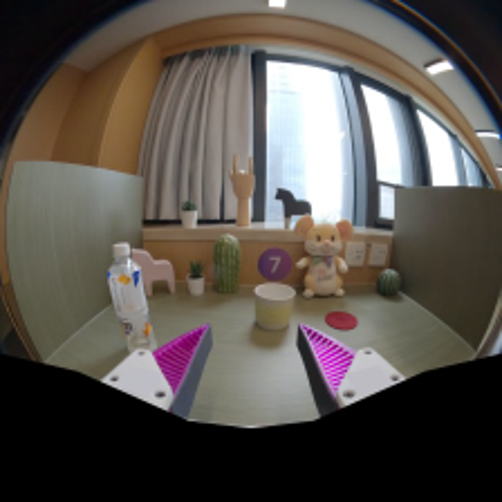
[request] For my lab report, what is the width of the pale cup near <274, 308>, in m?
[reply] 0.078 meters
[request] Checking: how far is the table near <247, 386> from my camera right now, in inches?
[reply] 10.1 inches
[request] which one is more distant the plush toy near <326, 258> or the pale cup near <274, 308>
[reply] the plush toy
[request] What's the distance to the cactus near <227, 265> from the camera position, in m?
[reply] 0.587 meters
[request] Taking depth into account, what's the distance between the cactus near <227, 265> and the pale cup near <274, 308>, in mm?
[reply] 234 millimeters
